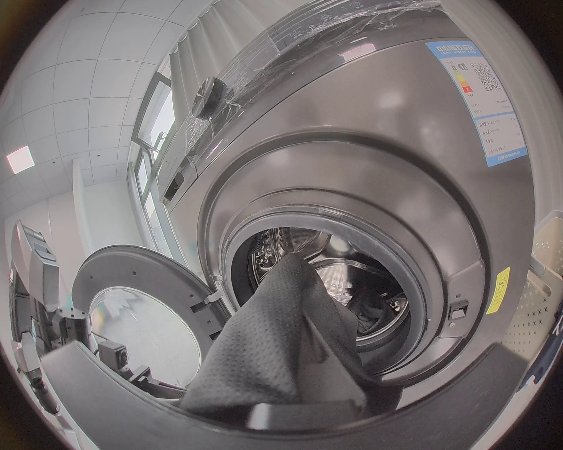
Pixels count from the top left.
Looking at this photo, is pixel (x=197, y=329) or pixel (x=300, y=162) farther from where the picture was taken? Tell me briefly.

Looks like pixel (x=197, y=329).

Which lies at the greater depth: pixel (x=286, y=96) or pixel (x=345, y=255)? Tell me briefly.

Pixel (x=345, y=255), it's more distant.

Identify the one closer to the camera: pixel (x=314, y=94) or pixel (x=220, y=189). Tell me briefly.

The nearer one is pixel (x=314, y=94).

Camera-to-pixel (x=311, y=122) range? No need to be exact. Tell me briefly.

Around 110 mm.

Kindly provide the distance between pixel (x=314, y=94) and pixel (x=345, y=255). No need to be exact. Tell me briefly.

416 mm or so.

